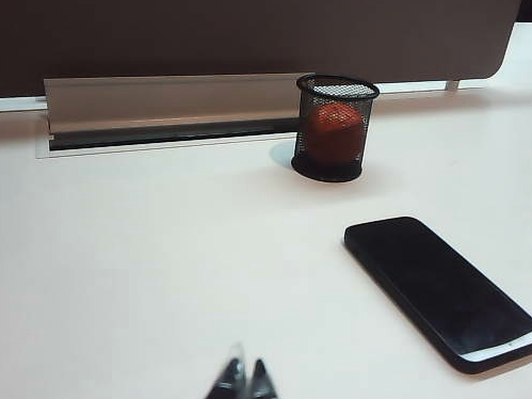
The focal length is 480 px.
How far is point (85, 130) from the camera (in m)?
0.607
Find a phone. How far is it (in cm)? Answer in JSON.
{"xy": [480, 330], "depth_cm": 33.0}
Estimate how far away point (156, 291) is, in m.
0.352
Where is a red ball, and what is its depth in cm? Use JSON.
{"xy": [333, 127], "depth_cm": 51.7}
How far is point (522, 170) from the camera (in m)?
0.607
